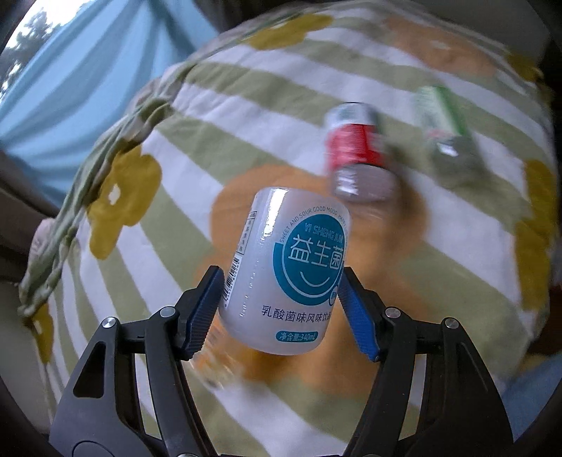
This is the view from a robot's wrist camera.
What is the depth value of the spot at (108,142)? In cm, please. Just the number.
38.0
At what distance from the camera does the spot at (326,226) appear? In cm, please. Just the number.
9.3
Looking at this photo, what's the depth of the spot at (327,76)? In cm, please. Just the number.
31.1
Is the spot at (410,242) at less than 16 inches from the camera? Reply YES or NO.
YES.
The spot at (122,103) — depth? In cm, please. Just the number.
63.9
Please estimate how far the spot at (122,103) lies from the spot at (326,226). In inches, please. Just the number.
39.6
